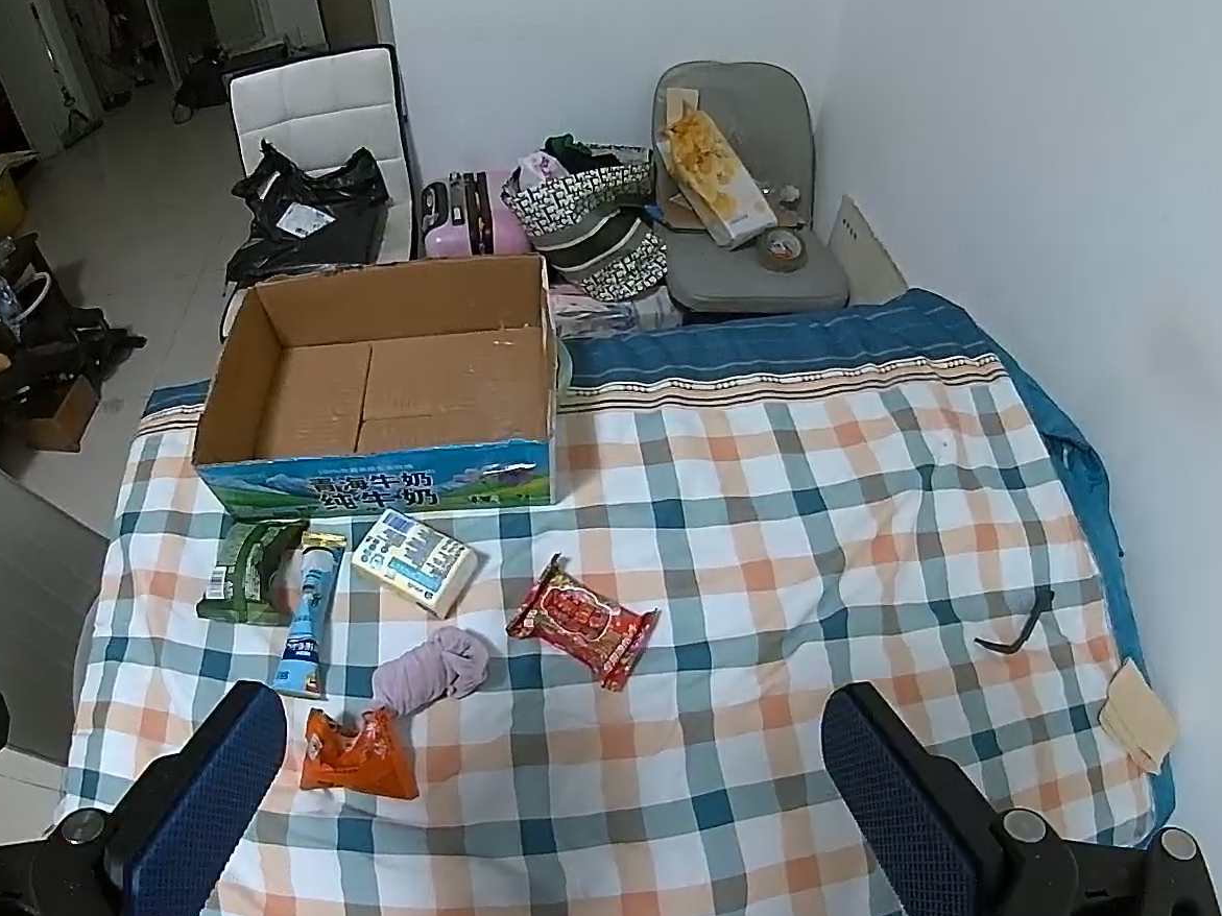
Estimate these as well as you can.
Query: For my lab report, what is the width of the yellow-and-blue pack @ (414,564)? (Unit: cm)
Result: roughly 6.2 cm
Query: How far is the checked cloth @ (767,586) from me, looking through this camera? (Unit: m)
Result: Depth: 0.541 m.
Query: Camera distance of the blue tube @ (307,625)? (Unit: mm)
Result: That's 510 mm.
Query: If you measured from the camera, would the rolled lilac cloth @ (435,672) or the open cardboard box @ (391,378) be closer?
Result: Looks like the rolled lilac cloth.
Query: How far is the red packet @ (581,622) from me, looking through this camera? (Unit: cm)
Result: Close to 51.3 cm.
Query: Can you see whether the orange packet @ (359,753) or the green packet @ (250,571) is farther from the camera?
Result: Probably the green packet.
